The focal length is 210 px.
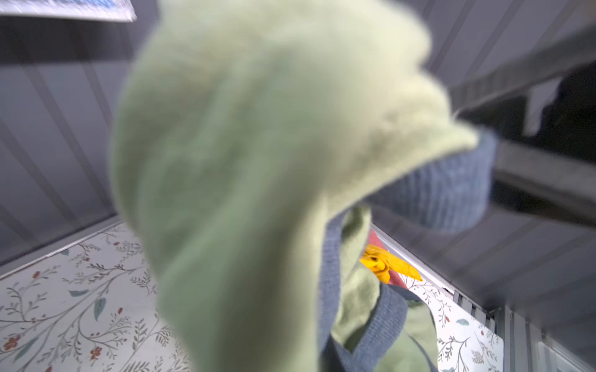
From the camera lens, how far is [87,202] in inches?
15.93

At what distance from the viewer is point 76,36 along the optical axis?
28.3 cm

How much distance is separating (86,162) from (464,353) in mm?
764

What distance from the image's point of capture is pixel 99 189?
0.408 metres

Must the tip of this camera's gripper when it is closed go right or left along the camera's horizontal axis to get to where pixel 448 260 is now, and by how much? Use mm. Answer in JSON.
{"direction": "right", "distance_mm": 379}

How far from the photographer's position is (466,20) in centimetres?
34.0

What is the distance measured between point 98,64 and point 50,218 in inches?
10.79

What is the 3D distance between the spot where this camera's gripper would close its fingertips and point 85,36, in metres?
0.428

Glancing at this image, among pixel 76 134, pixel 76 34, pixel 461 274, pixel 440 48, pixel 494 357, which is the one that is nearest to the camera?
pixel 76 34

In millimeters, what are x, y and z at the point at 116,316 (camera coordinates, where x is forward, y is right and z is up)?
(326, -284, -191)

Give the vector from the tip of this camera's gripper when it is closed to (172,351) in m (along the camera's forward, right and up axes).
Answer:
(0.217, -0.186, -0.180)

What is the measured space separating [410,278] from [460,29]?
455 millimetres

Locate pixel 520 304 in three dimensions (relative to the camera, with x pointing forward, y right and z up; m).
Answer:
(0.463, 0.494, -0.248)

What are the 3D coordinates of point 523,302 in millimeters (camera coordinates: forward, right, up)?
(457, 495, -239)

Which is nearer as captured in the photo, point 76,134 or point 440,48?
point 76,134

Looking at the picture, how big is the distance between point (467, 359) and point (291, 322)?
1.735ft

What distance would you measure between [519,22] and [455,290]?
511 mm

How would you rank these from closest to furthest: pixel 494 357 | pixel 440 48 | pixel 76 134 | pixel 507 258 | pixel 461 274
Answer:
1. pixel 76 134
2. pixel 440 48
3. pixel 494 357
4. pixel 507 258
5. pixel 461 274

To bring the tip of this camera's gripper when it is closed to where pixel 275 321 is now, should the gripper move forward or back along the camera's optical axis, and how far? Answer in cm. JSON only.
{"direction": "back", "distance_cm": 3.8}

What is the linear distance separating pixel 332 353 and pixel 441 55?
0.479 metres

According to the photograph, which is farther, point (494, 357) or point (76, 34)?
point (494, 357)

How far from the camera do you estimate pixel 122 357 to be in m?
0.296

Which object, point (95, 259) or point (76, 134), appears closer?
point (76, 134)

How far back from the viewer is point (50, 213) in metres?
0.370

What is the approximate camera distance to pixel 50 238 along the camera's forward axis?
0.390 m

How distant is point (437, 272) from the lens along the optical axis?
0.555 metres

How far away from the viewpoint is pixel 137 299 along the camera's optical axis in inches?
13.60
